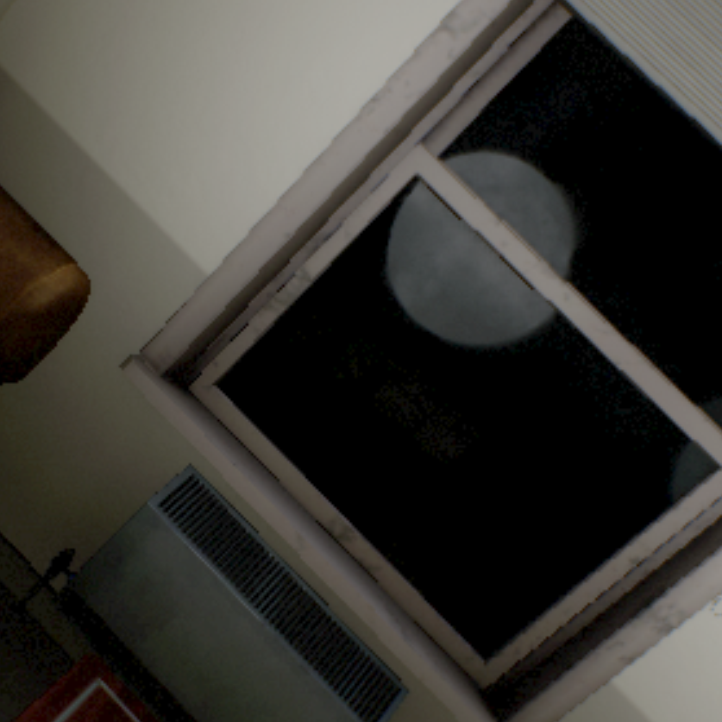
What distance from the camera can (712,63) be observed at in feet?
6.46

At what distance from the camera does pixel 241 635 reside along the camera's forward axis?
1949mm

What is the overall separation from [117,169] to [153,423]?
0.65 m

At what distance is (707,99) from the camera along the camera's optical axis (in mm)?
1971

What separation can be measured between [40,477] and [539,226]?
1.44m

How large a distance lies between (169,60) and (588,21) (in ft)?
3.13

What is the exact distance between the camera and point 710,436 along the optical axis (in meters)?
2.11

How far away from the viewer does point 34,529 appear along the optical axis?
6.93ft

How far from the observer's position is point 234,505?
2079mm

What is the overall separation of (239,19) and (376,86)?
0.37 metres

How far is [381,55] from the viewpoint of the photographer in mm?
2054

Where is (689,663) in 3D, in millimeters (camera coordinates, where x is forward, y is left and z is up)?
(2014, -743, -717)

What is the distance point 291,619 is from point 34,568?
2.41 feet

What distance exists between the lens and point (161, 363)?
2065 mm

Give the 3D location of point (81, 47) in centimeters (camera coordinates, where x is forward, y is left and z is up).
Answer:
(210, 72, 78)

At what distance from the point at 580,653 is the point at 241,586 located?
825mm

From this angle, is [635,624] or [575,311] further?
[575,311]

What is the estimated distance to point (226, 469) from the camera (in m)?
1.97

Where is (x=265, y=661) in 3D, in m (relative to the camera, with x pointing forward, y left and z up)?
(1.95, 0.24, -0.74)
